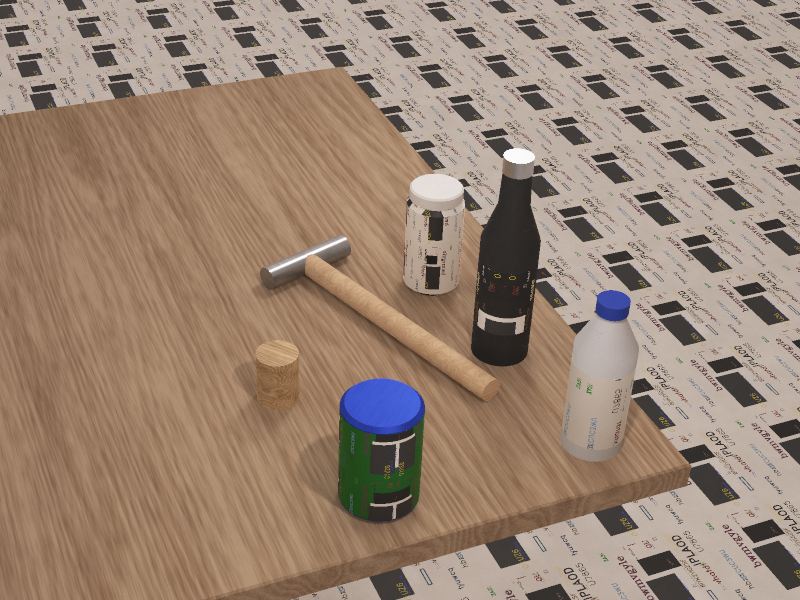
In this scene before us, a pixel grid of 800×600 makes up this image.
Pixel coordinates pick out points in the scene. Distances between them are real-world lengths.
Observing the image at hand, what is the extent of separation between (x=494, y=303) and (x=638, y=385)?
1.347 m

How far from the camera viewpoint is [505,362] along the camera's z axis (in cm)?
135.0

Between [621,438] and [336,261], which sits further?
[336,261]

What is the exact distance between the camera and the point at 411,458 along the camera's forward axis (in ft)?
3.699

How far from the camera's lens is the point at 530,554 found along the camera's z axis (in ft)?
7.227

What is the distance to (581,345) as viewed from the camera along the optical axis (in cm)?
118.3

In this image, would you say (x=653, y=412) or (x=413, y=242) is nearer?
(x=413, y=242)

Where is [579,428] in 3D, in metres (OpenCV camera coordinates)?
(0.168, 0.120, 1.221)

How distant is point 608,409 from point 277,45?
284.2 cm

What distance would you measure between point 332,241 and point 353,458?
41.9 centimetres

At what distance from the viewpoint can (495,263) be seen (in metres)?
1.285

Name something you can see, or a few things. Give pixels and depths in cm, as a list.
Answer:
- hammer [376, 311]: 138.7 cm
- can [380, 449]: 110.7 cm

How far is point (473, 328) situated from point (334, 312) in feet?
0.530

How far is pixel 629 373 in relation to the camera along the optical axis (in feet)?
3.891

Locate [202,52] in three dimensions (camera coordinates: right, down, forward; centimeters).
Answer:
(-57.5, -72.0, 379.4)

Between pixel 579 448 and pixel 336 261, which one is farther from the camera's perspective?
pixel 336 261

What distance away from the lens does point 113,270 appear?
147.0 centimetres

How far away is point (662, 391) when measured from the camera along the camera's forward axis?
2.579 metres
